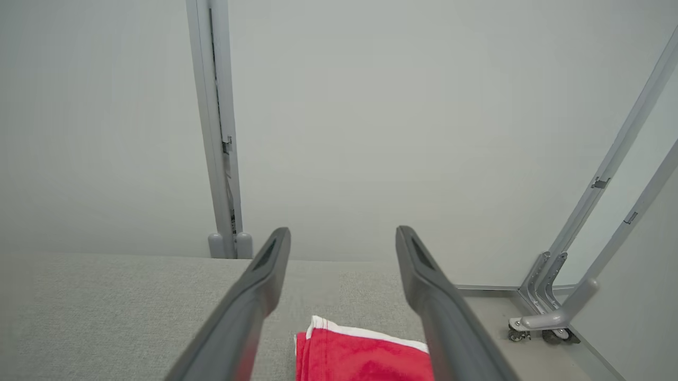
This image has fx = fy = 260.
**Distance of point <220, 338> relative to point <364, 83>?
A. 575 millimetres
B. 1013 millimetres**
A

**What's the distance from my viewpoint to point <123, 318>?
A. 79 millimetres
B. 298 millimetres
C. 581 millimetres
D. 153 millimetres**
B

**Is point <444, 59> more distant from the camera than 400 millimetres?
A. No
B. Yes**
B

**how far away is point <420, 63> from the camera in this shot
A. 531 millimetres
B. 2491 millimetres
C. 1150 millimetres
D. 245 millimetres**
A

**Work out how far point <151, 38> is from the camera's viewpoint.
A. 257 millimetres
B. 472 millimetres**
B

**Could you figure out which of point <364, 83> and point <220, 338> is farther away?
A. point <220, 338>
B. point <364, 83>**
B

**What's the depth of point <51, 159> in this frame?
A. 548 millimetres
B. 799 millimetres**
A

